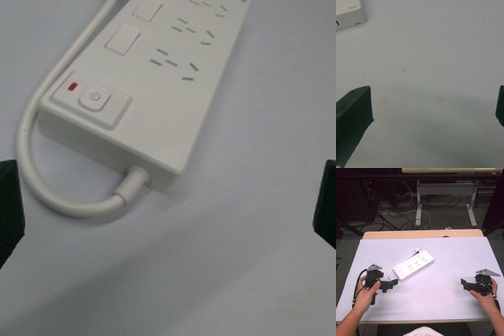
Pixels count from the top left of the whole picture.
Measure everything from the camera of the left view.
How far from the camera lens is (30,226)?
148 millimetres

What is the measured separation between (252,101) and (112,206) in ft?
0.481

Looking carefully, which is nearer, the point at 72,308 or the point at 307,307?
the point at 72,308

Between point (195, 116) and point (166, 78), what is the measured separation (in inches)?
1.26

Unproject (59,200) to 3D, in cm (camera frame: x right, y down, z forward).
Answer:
(-5.5, 1.7, 15.1)

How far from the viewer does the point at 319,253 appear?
0.191m

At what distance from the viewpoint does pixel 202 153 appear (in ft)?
0.666

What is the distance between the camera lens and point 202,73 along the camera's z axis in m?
0.206

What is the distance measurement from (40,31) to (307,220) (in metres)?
0.228

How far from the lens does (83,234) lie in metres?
0.153

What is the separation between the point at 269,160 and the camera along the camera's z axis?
21.7 centimetres

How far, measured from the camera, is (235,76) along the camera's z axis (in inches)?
9.91

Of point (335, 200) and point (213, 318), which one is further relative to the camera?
point (213, 318)

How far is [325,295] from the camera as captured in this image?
0.179 metres

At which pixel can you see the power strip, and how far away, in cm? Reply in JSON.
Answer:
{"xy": [146, 90], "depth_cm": 18.4}

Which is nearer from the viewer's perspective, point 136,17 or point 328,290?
point 328,290

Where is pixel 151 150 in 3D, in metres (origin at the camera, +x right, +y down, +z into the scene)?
(-0.009, -0.009, 0.164)

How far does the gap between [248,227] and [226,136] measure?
66 millimetres
